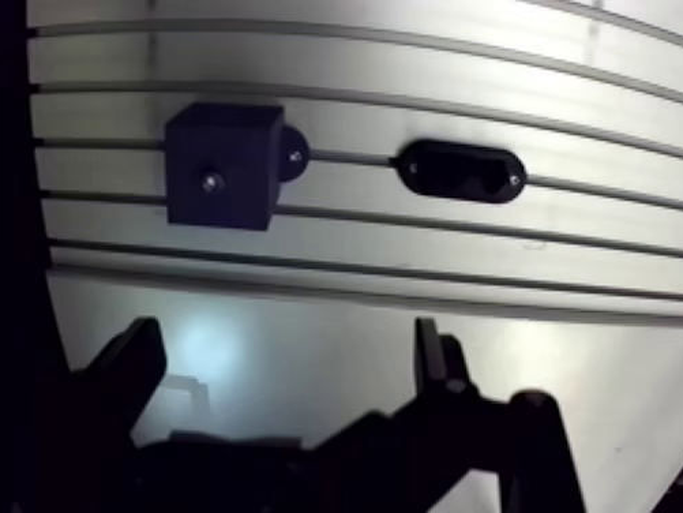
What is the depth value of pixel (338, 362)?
49.7cm.

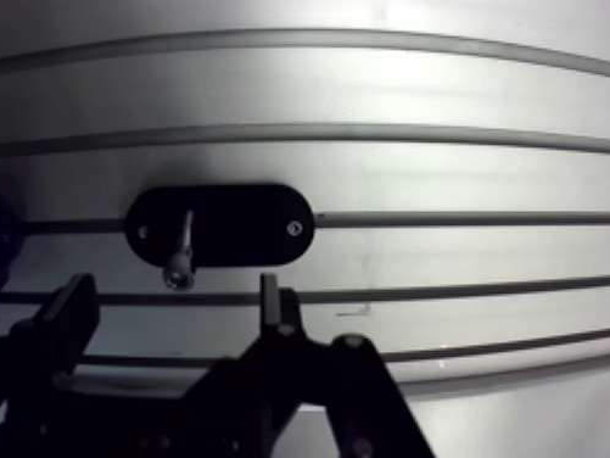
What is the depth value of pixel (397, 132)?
24.9cm.

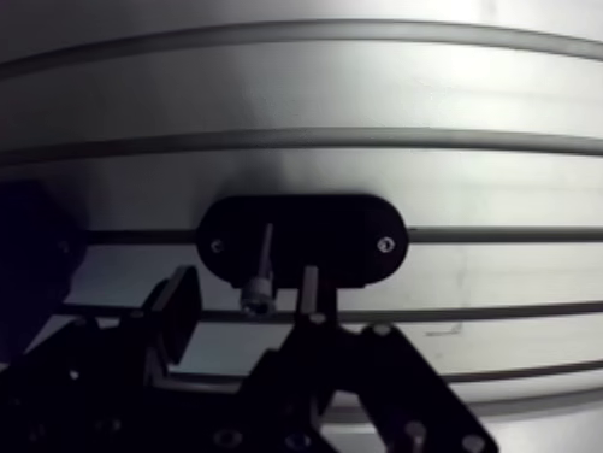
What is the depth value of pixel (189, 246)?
24.0cm.

